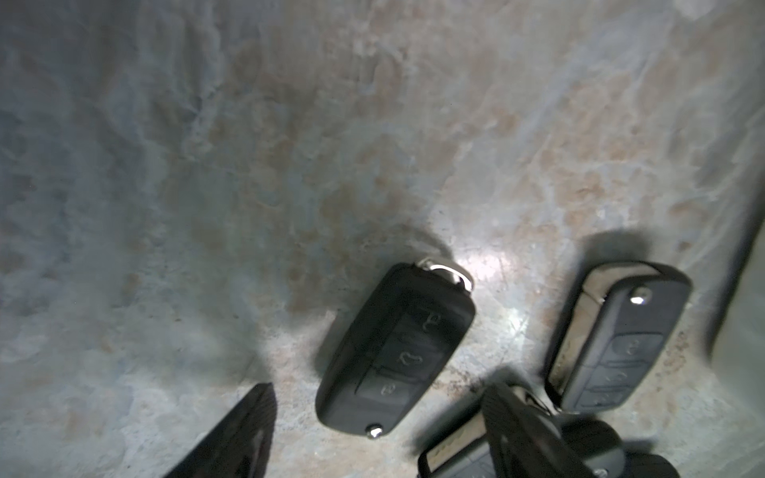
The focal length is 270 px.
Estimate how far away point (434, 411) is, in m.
0.123
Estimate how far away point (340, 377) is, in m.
0.092
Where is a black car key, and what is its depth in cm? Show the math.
Position in the image: (395, 351)
Endpoints: (339, 431), (450, 267)
Size in pixels = √((450 - 339)² + (431 - 267)²) = 198 px
Actual size ≈ 6.8 cm
Depth = focal length · actual size / size in pixels = 270 · 6.8 / 198 = 9.3 cm
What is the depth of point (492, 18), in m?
0.066
